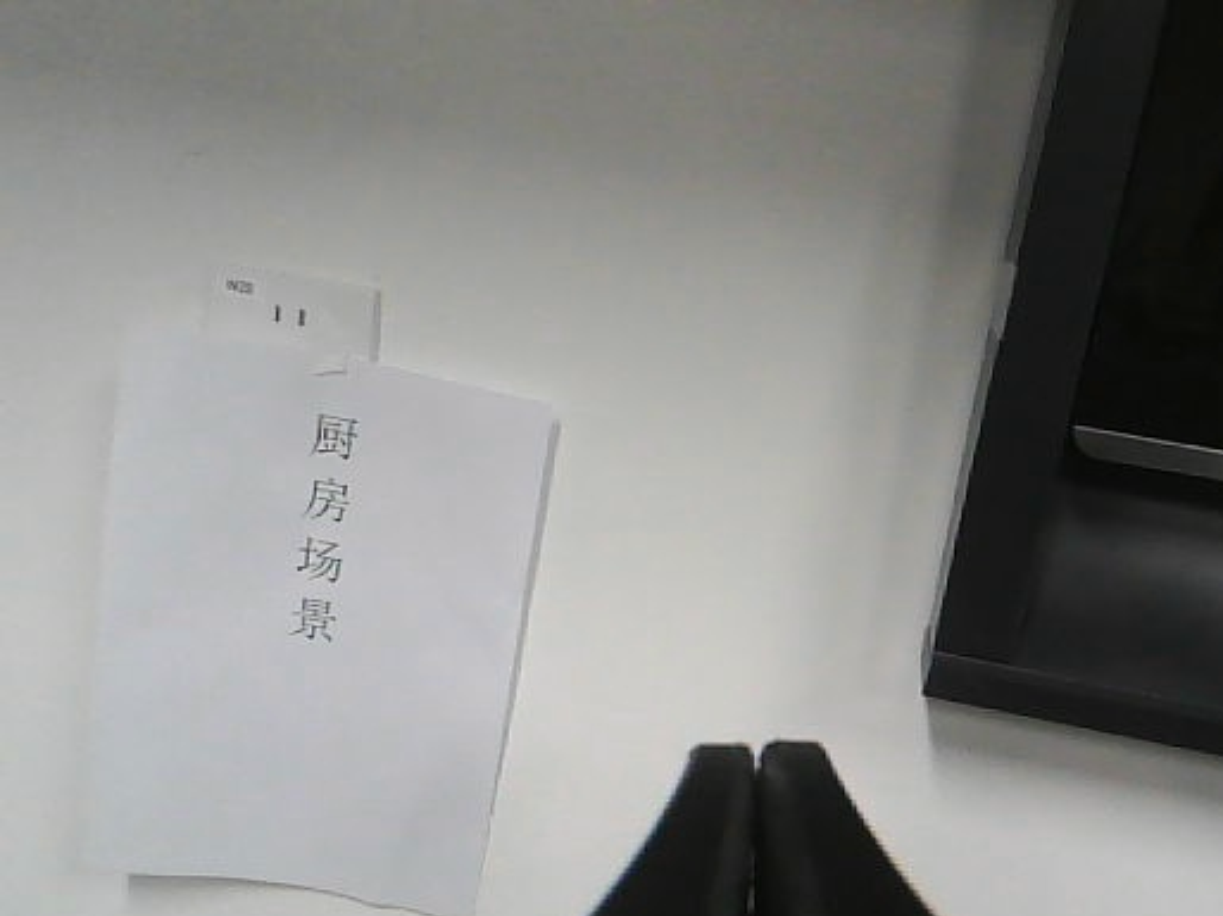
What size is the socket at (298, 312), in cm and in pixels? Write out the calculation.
Physical size: about 8.6 cm
Opposite edges: (208, 296), (379, 327)
Apparent size = sqrt((379 - 208)^2 + (327 - 296)^2) = 174 px
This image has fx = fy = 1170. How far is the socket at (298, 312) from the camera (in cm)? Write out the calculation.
Depth = focal length * physical size / apparent size = 1170 * 8.6 / 174 = 57.8 cm
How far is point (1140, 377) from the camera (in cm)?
53.3
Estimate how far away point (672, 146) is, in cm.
55.0
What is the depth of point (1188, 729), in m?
0.529
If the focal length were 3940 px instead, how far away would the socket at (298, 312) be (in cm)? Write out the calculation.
Depth = focal length * physical size / apparent size = 3940 * 8.6 / 174 = 194.7 cm
